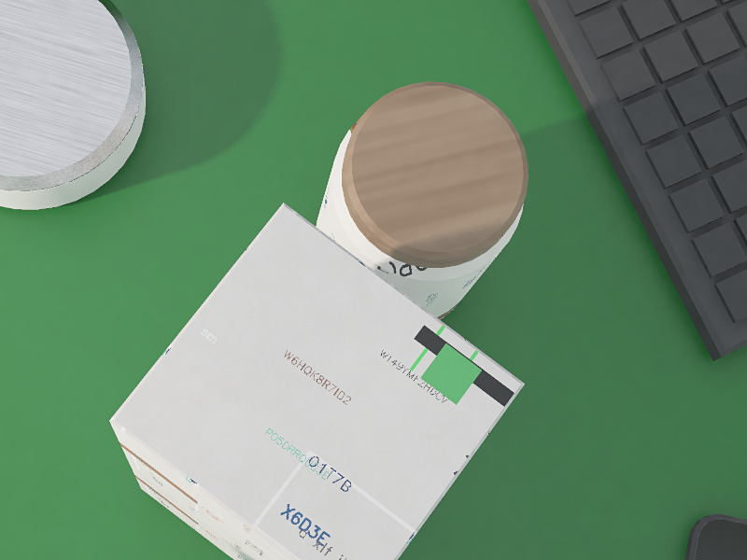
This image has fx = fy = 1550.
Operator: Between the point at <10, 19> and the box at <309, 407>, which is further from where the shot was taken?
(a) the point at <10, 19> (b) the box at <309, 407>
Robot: a
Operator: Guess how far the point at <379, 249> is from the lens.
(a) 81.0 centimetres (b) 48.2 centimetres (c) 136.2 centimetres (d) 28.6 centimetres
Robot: b
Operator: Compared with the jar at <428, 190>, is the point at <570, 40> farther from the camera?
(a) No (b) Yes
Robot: b
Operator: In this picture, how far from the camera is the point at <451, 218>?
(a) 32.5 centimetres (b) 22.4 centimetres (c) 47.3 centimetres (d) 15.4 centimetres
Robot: c
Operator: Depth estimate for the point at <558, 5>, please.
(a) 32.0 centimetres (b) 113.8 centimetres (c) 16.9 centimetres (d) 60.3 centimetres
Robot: d
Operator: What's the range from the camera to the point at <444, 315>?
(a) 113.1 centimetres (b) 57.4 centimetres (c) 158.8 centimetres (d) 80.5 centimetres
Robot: b
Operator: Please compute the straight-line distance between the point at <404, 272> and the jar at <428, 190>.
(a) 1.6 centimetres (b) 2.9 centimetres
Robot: b
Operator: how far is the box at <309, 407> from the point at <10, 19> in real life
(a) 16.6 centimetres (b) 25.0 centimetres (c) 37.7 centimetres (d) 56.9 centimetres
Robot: b
